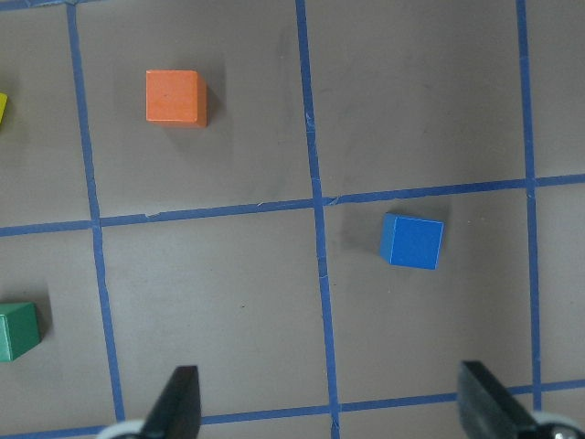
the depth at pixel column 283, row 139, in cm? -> Roughly 46.1 centimeters.
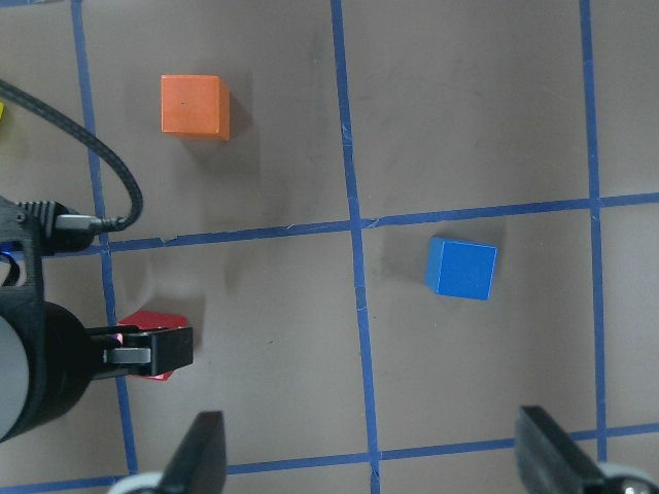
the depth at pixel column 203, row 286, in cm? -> Roughly 46.9 centimeters.
